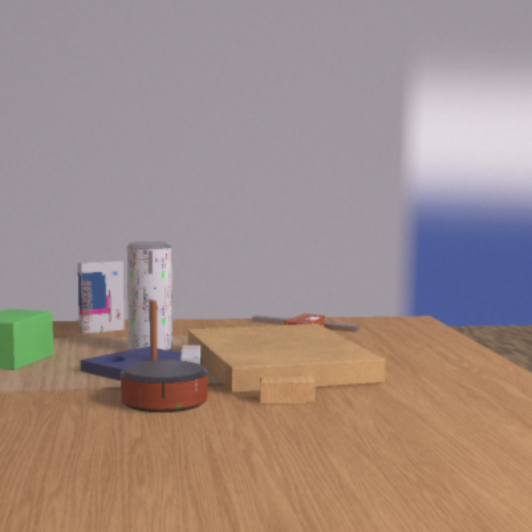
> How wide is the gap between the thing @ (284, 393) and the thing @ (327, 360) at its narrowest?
approximately 2.2 centimeters
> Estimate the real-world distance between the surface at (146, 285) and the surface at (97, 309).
approximately 18.4 centimeters
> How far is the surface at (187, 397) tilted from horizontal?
approximately 90°
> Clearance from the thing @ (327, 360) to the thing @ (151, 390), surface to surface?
approximately 3.0 centimeters
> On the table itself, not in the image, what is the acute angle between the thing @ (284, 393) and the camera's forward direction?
approximately 88°
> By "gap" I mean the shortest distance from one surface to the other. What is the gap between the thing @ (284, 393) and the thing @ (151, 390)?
approximately 5.2 centimeters
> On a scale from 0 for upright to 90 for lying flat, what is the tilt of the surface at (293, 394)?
approximately 0°
